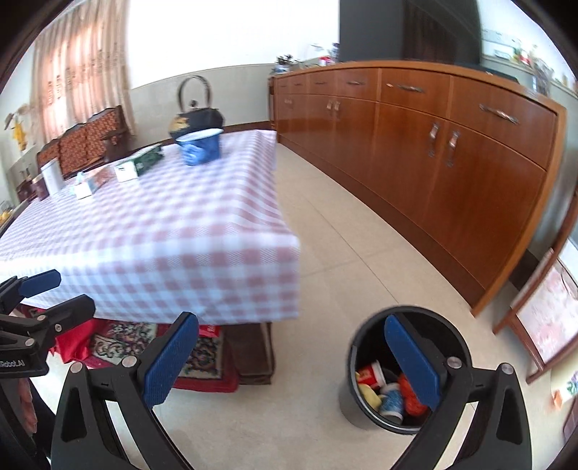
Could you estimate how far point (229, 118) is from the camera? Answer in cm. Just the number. 228.3
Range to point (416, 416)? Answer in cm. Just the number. 29.0
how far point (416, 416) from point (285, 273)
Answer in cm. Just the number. 40.5
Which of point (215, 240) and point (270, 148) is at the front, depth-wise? point (215, 240)
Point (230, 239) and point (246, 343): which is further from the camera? point (246, 343)
